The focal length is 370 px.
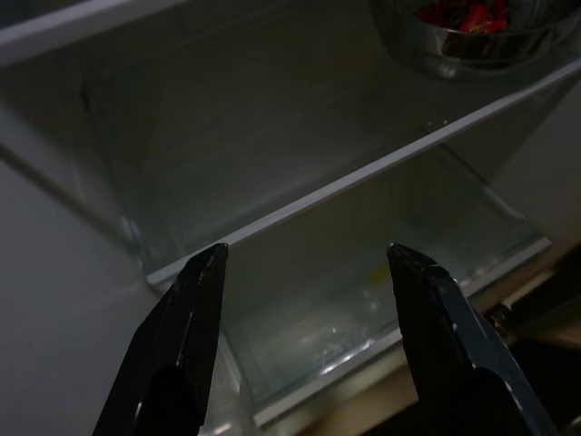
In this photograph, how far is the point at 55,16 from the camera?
5.18 inches

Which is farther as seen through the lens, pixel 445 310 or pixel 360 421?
pixel 360 421

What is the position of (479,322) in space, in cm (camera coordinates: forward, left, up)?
(7.1, -3.6, -2.1)

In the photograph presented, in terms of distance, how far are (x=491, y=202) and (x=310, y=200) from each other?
1.204ft

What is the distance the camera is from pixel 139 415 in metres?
0.06

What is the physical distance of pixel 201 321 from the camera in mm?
80

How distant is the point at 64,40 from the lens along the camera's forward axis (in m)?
0.13

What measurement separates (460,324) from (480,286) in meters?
0.48

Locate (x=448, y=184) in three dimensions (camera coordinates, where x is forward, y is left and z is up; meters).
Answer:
(0.585, -0.246, 0.050)

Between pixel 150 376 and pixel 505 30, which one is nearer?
pixel 150 376

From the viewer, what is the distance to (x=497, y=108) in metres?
0.34

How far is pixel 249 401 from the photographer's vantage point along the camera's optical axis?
468mm

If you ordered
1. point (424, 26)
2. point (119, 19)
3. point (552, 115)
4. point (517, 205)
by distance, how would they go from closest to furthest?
point (119, 19)
point (424, 26)
point (552, 115)
point (517, 205)

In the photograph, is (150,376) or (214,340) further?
(214,340)

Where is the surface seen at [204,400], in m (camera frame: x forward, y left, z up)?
(0.080, 0.019, -0.040)

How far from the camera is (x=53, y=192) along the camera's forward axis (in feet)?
0.69

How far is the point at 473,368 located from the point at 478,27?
34.6 centimetres

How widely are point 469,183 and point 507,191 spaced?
2.13 inches

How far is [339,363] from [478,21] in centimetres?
39.4

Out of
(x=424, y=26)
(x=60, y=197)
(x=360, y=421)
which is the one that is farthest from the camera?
(x=360, y=421)

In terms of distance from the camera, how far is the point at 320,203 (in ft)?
0.98

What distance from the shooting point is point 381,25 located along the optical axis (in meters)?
0.33

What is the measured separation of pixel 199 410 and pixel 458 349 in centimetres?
5.3
